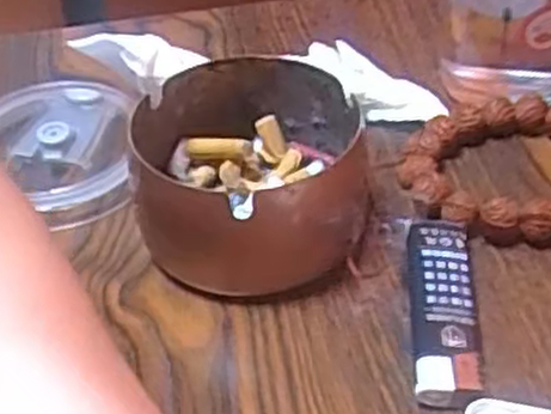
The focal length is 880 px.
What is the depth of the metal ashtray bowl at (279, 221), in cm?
33.2
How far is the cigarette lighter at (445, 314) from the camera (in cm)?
30.6
